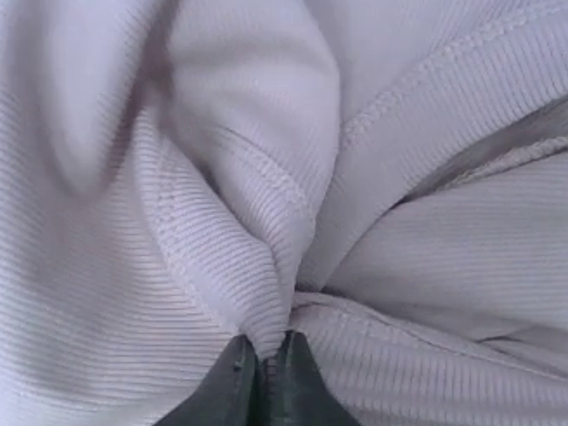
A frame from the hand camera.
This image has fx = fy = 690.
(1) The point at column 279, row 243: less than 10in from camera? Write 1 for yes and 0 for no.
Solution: 1
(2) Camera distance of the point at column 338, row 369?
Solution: 149mm from the camera.
